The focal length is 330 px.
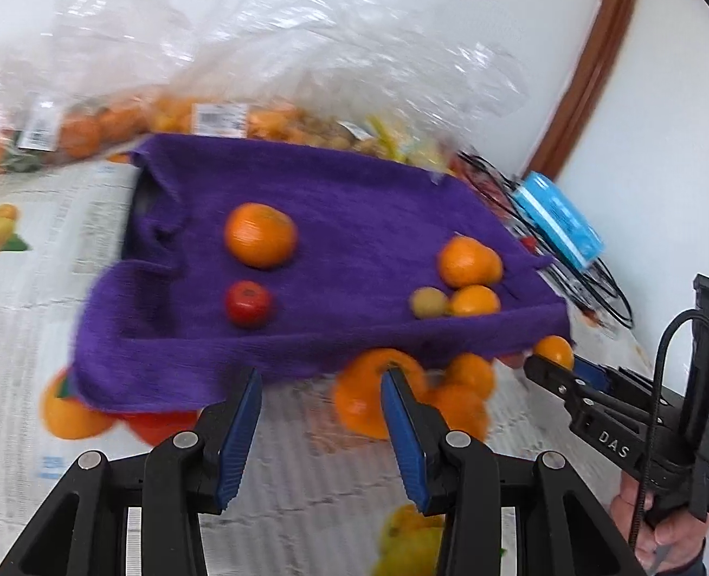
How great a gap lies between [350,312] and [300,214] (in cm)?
9.9

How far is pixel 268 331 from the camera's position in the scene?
17.1 cm

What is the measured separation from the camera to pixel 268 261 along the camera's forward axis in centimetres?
19.0

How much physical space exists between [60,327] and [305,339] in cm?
13.2

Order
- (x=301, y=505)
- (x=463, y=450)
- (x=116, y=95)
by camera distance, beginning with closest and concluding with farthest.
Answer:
1. (x=463, y=450)
2. (x=301, y=505)
3. (x=116, y=95)

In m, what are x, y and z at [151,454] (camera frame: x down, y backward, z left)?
(0.041, -0.062, 0.048)

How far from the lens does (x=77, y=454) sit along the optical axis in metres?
0.09

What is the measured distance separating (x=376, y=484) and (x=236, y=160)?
258mm

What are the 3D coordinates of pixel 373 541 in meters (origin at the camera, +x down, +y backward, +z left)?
(0.113, -0.117, -0.012)

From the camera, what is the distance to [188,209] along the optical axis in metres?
0.21

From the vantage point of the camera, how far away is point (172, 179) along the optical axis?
0.21 m

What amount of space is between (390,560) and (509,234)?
305mm

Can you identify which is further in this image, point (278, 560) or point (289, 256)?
point (289, 256)

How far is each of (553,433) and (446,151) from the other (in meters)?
0.27

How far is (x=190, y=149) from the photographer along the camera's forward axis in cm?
23.0

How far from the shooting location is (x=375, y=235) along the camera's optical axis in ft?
0.91

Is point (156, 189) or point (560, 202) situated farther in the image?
point (560, 202)

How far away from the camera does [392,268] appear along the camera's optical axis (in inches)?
9.95

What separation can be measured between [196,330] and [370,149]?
0.956 ft

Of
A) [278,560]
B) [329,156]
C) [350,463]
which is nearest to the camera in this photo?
[278,560]

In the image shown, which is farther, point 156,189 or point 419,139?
point 419,139

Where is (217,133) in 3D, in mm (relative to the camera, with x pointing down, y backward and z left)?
(-159, -292, 135)

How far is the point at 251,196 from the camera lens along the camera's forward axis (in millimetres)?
252
